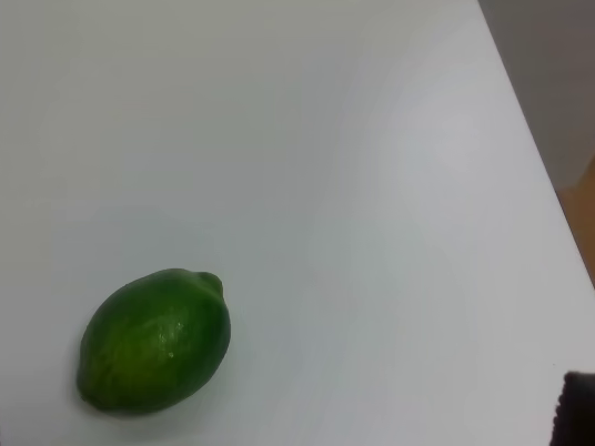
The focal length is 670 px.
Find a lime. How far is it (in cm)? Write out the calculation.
Pixel: (157, 338)
Opposite edges: (81, 341), (228, 341)
Size in the image = 228 - 81 = 147 px
Real size: about 7.6 cm
Depth = focal length * real size / size in the image = 670 * 7.6 / 147 = 34.6 cm
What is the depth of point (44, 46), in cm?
54.0
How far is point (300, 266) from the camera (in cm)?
43.1
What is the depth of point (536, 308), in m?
0.42
